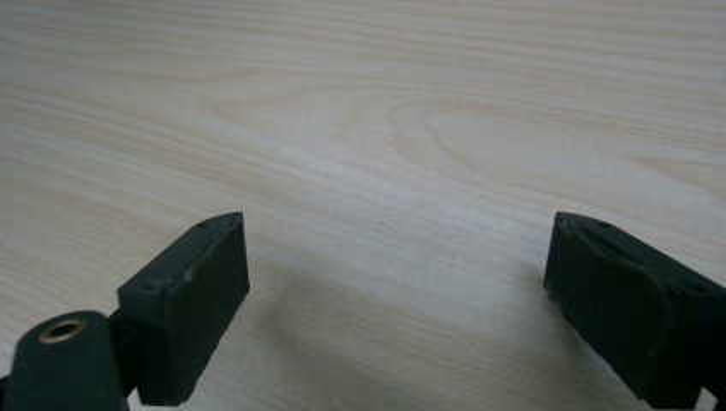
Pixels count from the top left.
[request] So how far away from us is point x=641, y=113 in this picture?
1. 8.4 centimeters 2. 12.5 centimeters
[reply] 2
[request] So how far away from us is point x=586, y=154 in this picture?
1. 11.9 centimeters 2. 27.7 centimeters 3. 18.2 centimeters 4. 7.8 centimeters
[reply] 1
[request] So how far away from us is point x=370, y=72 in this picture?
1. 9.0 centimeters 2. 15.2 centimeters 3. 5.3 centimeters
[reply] 2
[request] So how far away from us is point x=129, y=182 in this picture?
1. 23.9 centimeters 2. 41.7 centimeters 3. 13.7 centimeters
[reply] 3
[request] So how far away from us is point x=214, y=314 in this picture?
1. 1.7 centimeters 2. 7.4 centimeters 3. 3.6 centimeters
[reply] 2
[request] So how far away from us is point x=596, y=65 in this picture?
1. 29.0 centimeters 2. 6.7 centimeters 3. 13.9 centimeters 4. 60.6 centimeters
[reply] 3
